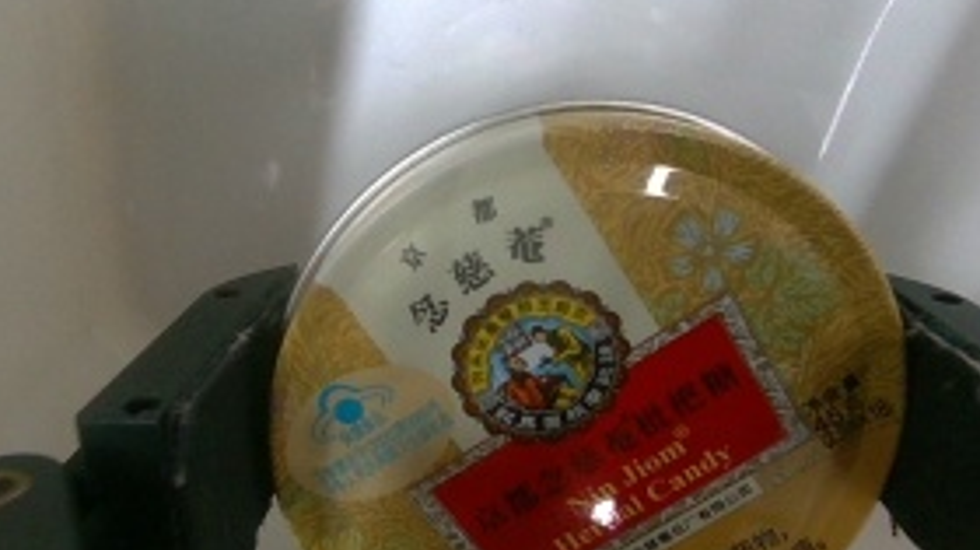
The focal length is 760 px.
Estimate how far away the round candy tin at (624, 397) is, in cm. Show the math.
True size ≈ 6.5 cm
Opposite edges: (274, 397), (901, 397)
Size in the image = 901 − 274 = 627 px
Depth = focal length × true size ÷ size in the image = 760 × 6.5 ÷ 627 = 7.9 cm
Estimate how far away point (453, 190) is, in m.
0.070
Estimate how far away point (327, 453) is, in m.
0.077
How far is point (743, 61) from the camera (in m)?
0.103
